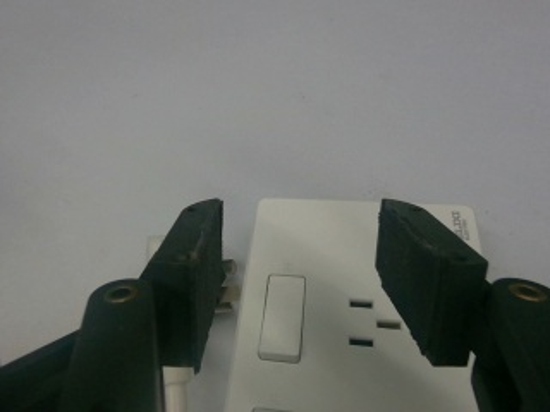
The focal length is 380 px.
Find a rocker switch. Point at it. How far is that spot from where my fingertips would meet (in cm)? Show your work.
Where the fingertips would meet: at (297, 227), depth ≈ 11.2 cm
Rocker switch: at (282, 316), depth ≈ 12.8 cm
Forward = object depth − fingertip depth = 12.8 − 11.2 = 1.6 cm
Right of the fingertips ≈ -0.4 cm
Down from the fingertips ≈ 3.2 cm
Straight-line distance = √(forward² + right² + down²) = √(1.6² + (-0.4)² + 3.2²) = 3.6 cm
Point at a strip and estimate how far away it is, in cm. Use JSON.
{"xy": [351, 301], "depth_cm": 12.8}
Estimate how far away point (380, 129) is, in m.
0.20
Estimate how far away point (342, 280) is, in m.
0.13
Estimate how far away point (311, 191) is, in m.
0.18
